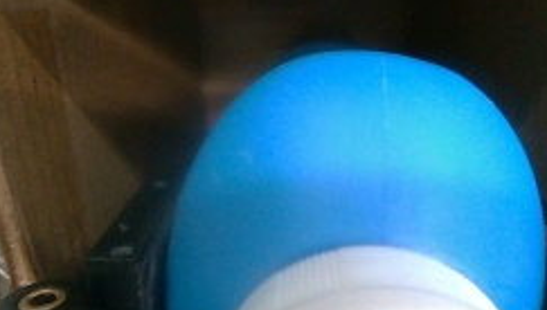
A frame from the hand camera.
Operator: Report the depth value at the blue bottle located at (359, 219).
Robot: 69 millimetres
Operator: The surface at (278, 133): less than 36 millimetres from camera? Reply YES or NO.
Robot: NO
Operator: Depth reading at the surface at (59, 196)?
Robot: 84 millimetres
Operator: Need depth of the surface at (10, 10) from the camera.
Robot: 72 millimetres
